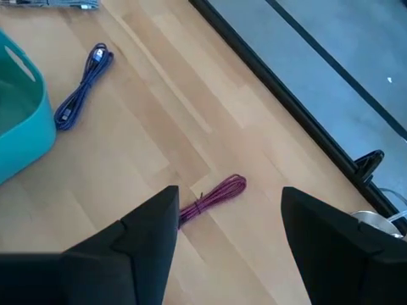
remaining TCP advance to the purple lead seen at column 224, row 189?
28.1 centimetres.
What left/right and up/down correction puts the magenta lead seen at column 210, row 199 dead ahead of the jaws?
Left 0.6 centimetres, down 15.9 centimetres.
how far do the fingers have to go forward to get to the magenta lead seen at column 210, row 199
26.9 centimetres.
